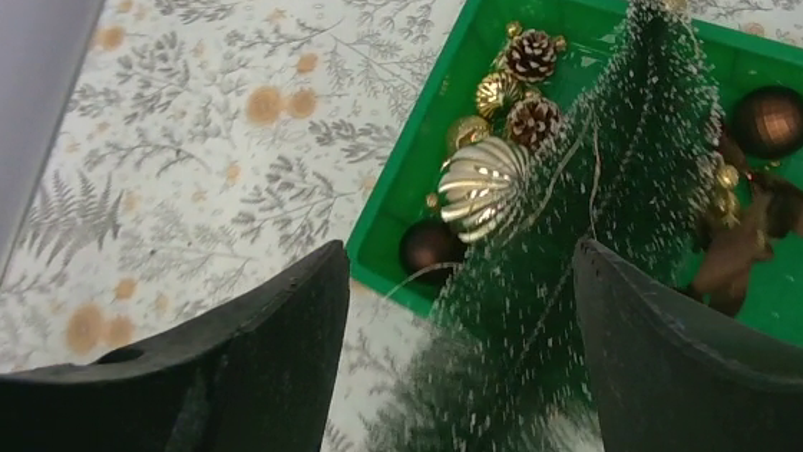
Question: The tree near <466, 446> is the destination. Which way should the dark ball near <772, 124> be pushed: left or right? Return JSON.
Answer: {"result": "left"}

Question: can you tell me if the tree near <466, 446> is down or up from the dark ball near <772, 124> in the picture? Return JSON.
Answer: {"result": "down"}

Question: Along the gripper's pointing axis, does a displacement of 9 centimeters bring the fingertips beyond the plane level with the dark ball near <772, 124>? Return JSON.
Answer: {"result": false}

